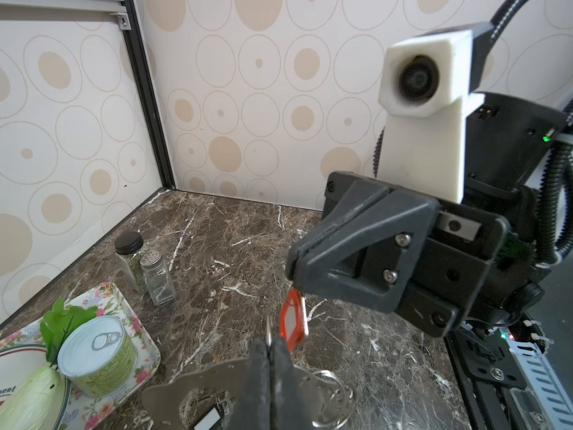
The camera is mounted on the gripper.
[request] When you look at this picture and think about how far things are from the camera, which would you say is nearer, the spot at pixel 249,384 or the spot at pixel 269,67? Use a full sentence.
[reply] In this photo, of the spot at pixel 249,384 and the spot at pixel 269,67, the one closer to the camera is the spot at pixel 249,384.
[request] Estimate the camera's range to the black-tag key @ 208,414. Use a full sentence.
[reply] The range from the camera to the black-tag key @ 208,414 is 11.6 in.
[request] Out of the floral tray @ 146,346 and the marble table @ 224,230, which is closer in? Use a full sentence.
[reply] In the depth comparison of the floral tray @ 146,346 and the marble table @ 224,230, the closer one is the floral tray.
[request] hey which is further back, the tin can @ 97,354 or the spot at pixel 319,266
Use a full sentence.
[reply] From the camera's viewpoint, the farther of the tin can @ 97,354 and the spot at pixel 319,266 is the tin can @ 97,354.
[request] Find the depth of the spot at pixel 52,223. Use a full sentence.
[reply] From where the picture was taken, the spot at pixel 52,223 is about 18.0 in away.
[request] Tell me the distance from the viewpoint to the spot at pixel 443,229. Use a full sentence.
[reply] The depth of the spot at pixel 443,229 is 5.7 in.
